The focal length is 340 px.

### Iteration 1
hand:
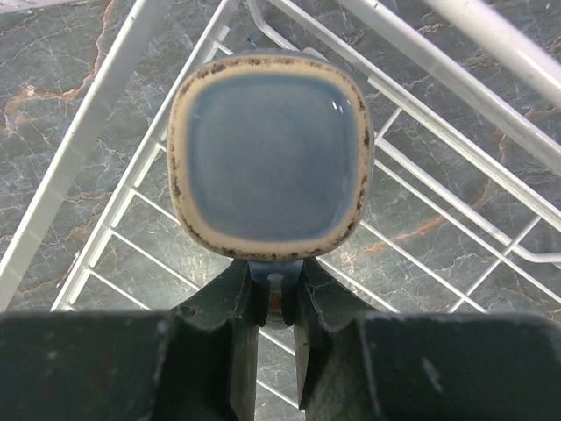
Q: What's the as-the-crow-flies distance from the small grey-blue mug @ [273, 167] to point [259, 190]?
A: 0.6 centimetres
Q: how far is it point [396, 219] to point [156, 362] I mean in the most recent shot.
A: 19.7 centimetres

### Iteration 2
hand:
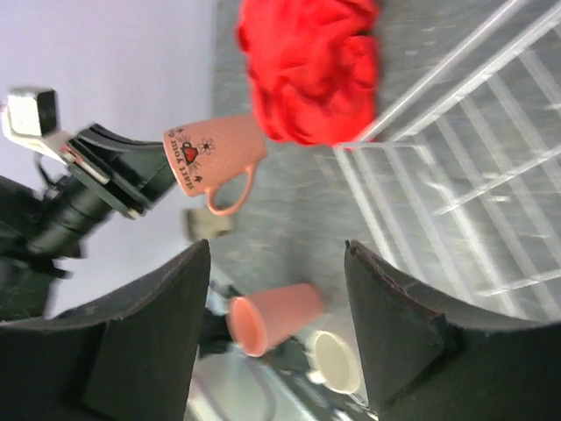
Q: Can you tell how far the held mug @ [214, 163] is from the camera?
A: 31.1 centimetres
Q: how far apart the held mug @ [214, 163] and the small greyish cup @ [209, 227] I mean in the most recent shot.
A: 41.4 centimetres

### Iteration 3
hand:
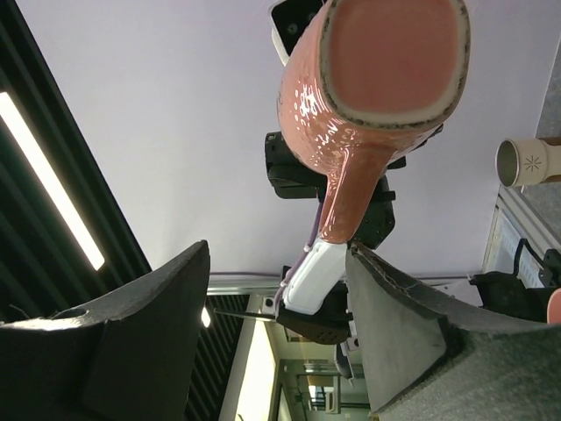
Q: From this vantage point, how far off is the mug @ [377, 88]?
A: 9.4 centimetres
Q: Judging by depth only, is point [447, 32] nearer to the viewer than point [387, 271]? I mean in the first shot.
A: Yes
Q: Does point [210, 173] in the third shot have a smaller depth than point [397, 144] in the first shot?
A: No

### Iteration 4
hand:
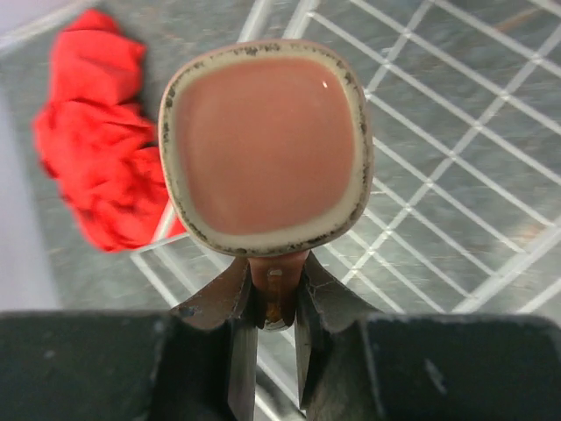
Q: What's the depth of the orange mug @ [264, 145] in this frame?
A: 6.6 centimetres
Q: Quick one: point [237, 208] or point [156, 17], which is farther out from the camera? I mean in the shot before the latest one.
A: Point [237, 208]
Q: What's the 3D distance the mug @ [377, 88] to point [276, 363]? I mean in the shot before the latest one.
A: 451.4 centimetres
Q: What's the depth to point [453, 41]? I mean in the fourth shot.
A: 28.4 centimetres
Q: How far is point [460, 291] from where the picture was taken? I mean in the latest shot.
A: 32.4 centimetres
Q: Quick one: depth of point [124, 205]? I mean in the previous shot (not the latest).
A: 88.9 centimetres
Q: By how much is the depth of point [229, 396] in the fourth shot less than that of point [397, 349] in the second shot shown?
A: 2.0 centimetres
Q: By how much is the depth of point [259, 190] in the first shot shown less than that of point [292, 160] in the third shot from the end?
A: 49.3 centimetres
